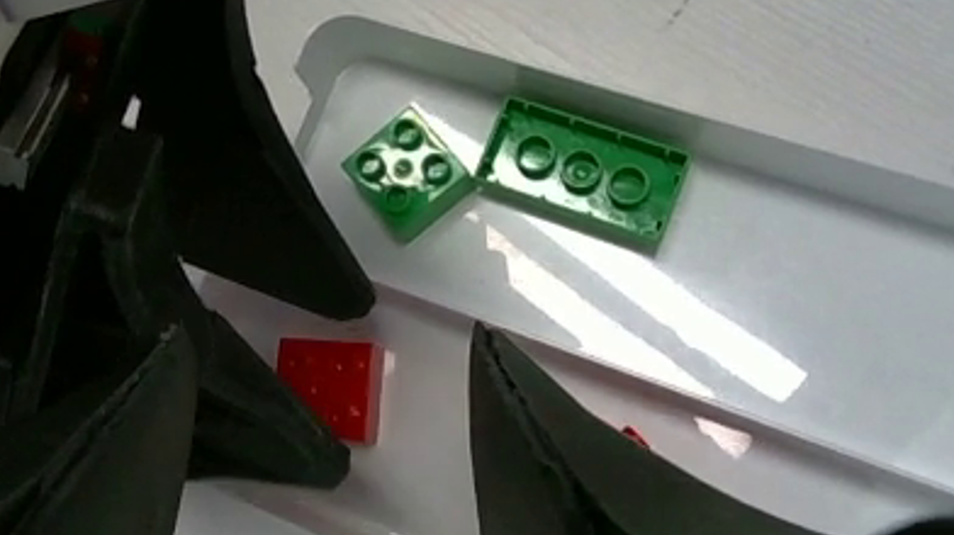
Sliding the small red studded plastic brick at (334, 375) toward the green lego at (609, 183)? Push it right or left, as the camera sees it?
right
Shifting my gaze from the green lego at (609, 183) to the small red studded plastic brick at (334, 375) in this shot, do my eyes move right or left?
left
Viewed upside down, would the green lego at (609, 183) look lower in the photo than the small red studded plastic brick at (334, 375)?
yes
